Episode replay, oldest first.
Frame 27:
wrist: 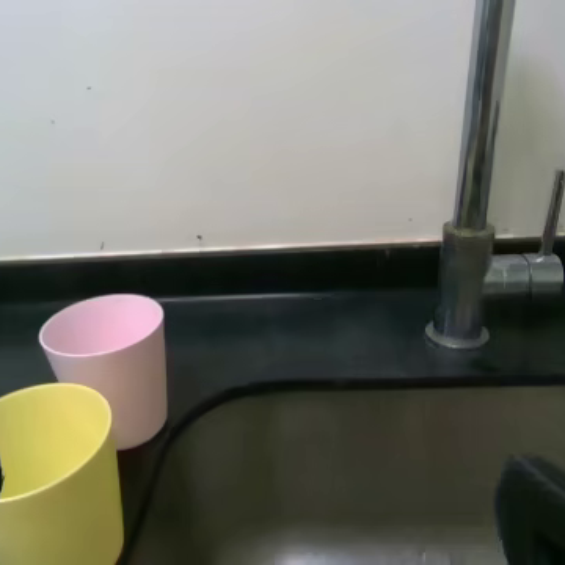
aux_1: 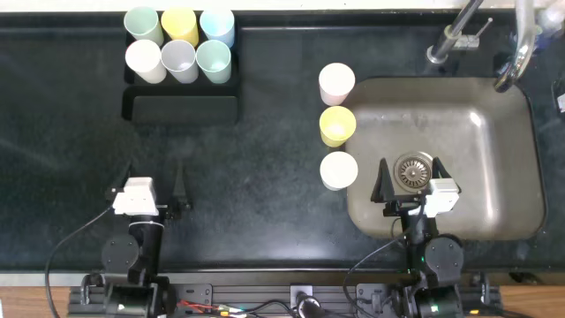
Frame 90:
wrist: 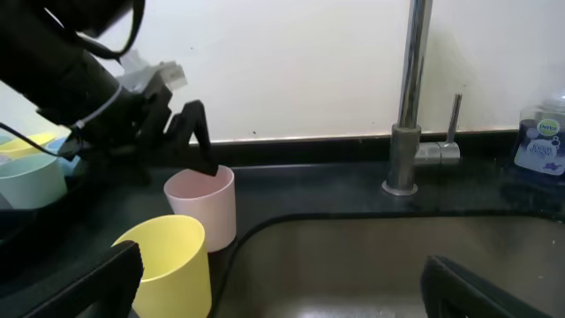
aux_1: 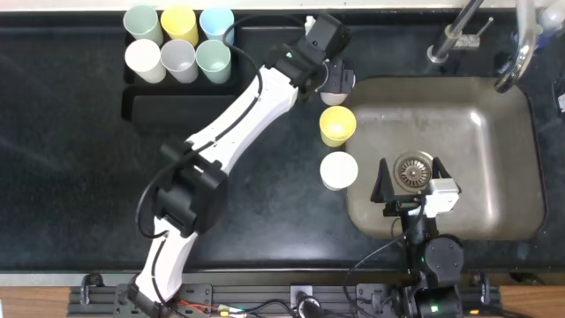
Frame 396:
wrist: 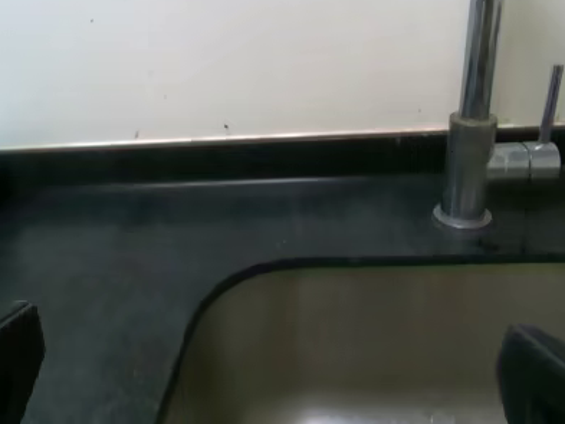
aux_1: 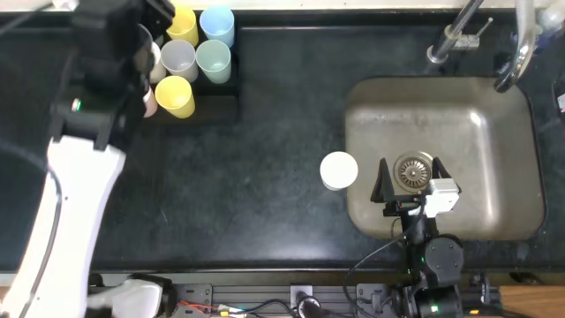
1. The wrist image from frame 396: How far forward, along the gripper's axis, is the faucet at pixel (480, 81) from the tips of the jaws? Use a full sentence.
Projected onto the approach axis, the distance from the fingertips to the faucet at pixel (480, 81) comes to 300 mm.
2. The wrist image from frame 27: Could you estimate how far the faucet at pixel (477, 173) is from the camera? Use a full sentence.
The camera sees the faucet at pixel (477, 173) at a depth of 372 mm.
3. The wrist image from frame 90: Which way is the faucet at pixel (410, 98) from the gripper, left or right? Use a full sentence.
Horizontally, the faucet at pixel (410, 98) is offset from the gripper to the right.
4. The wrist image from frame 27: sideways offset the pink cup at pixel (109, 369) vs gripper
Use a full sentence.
The left/right gap between the gripper fingers and the pink cup at pixel (109, 369) measures 82 mm left.
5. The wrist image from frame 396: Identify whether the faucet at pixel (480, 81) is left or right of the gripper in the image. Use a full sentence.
The lateral correction needed for the faucet at pixel (480, 81) is to the right.
